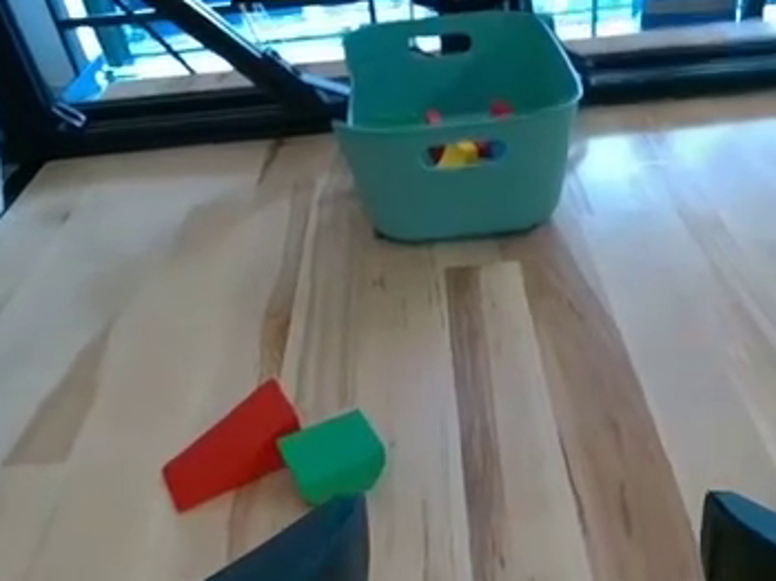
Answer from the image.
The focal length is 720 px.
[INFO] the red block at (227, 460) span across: 1 in
